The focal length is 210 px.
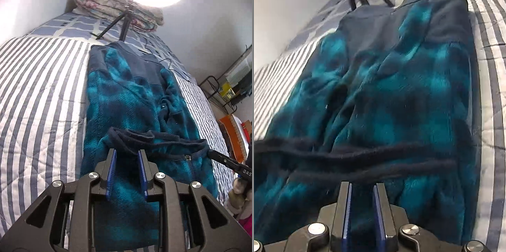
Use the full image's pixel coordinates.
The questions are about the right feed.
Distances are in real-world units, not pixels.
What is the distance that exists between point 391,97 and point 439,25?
0.132 m

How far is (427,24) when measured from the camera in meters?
0.264

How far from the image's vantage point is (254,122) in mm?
401

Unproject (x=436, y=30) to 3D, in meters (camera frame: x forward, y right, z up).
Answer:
(0.254, 0.077, 0.126)

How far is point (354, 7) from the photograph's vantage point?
503 mm

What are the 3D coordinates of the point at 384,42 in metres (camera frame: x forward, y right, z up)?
(0.317, 0.009, 0.131)

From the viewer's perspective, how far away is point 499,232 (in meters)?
0.130

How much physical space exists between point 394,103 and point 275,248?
0.556 feet

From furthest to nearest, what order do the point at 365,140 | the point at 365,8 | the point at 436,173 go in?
the point at 365,8 > the point at 365,140 > the point at 436,173

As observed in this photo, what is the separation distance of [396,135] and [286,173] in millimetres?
124

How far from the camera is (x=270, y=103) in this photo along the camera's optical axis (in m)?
0.411

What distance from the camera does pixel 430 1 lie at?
0.953 feet

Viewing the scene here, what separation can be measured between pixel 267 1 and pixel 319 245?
79.8cm

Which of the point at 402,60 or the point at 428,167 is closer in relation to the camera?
the point at 428,167

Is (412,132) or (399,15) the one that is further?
(399,15)

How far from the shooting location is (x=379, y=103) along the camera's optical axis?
215mm

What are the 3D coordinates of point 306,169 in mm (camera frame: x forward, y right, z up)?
(204, -74, -44)

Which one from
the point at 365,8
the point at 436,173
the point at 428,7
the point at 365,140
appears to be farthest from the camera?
the point at 365,8

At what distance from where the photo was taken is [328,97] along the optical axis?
26.8 cm

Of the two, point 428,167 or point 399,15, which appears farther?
point 399,15

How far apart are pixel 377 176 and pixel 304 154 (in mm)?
88

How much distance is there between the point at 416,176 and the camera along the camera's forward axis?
0.158 meters

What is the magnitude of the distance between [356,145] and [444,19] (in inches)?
8.26
